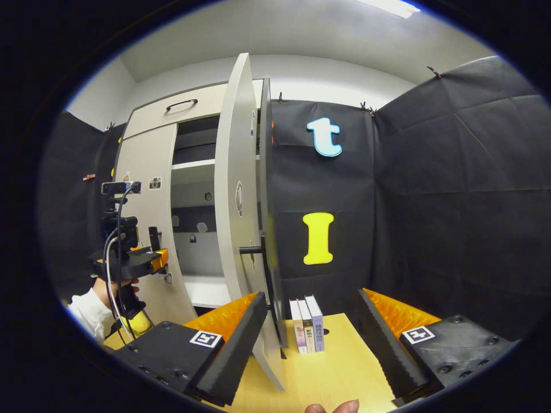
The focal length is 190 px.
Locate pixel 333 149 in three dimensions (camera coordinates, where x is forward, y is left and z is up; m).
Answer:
(0.927, -0.309, 0.356)

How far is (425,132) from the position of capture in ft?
1.808

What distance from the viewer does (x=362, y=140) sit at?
3.144 feet

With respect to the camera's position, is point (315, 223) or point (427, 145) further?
point (315, 223)

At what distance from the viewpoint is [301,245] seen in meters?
0.912

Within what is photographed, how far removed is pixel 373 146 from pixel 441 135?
20.08 inches

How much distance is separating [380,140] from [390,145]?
108mm

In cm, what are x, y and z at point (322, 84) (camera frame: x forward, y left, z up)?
(101.0, -28.5, 100.1)

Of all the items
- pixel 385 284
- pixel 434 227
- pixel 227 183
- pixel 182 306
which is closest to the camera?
pixel 227 183

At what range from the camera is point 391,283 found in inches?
29.67

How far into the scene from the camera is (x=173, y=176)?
573 mm

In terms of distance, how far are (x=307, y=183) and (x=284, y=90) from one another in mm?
757

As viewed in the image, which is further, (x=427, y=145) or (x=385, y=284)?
(x=385, y=284)

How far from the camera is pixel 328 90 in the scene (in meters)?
1.005

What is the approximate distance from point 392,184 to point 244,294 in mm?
920

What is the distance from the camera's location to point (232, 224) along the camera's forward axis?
0.199 m

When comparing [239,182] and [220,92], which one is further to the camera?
[220,92]

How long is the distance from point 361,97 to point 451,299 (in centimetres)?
147.7

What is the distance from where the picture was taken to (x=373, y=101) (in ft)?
3.306

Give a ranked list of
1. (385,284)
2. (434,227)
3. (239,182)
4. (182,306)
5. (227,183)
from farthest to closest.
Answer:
(385,284) → (434,227) → (182,306) → (239,182) → (227,183)

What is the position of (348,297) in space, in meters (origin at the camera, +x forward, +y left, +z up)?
(0.909, -0.410, -0.625)

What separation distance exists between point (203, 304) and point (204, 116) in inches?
24.17

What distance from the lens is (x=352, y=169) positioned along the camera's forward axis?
94.5 cm
